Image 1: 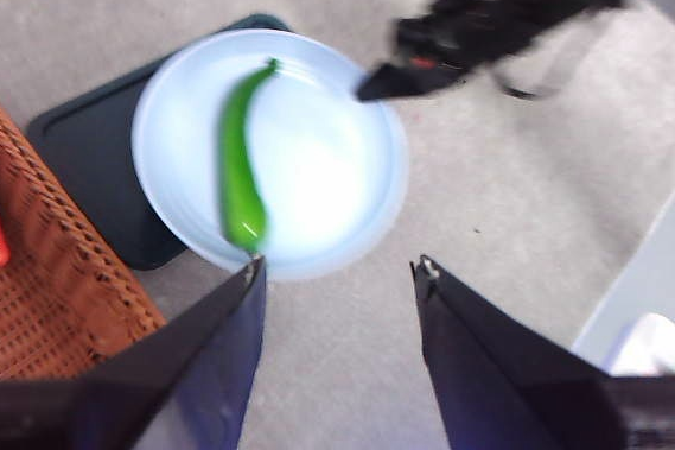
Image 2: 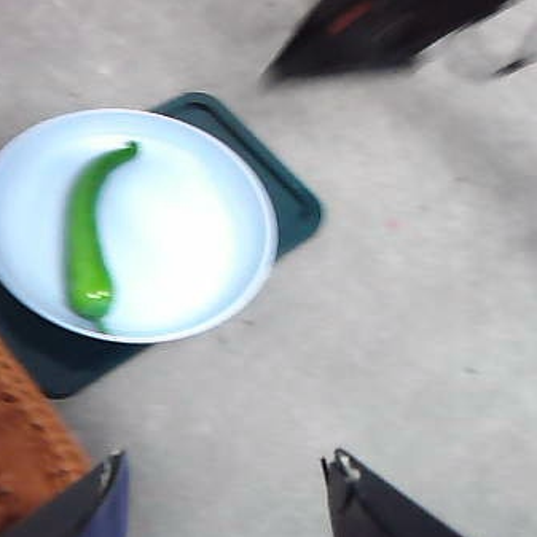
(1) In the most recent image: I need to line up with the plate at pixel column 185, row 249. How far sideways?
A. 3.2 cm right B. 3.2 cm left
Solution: B. 3.2 cm left
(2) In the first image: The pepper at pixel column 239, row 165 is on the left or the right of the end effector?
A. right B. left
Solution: B. left
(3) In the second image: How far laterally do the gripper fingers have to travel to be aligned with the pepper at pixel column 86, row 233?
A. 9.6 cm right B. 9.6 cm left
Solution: B. 9.6 cm left
